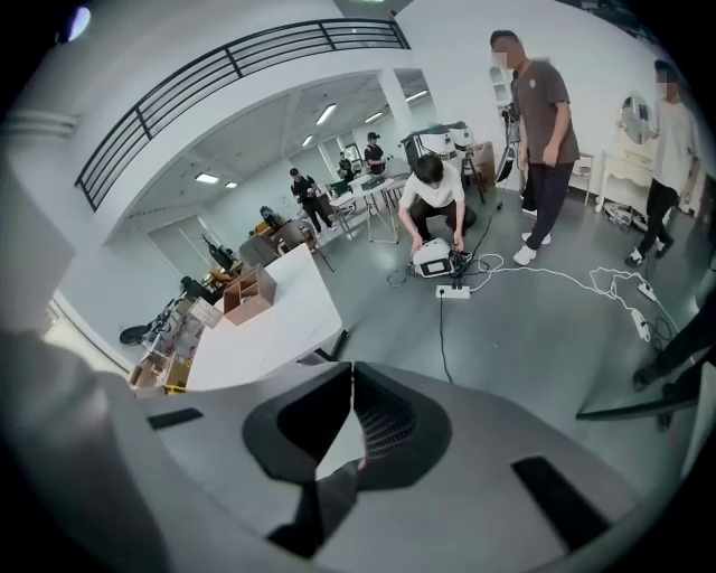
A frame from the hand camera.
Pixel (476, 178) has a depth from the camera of 170 cm.
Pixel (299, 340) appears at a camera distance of 42 cm.
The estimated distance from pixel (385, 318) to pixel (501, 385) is 88 cm.
